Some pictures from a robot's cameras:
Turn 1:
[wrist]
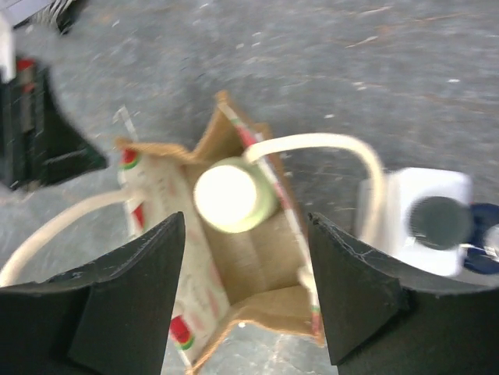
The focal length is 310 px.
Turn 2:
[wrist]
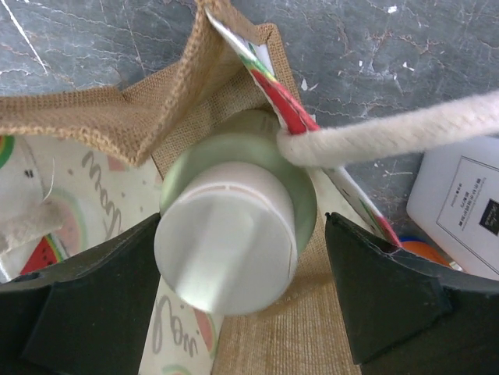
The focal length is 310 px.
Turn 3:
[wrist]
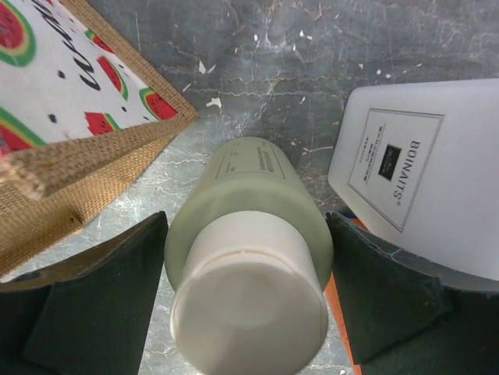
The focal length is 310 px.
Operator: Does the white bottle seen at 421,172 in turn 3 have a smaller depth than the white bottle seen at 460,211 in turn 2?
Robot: Yes.
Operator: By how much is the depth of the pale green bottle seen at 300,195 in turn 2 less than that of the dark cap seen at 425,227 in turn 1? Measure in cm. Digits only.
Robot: 7.3
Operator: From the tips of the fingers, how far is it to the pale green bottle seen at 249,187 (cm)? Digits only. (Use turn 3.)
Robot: 4.1
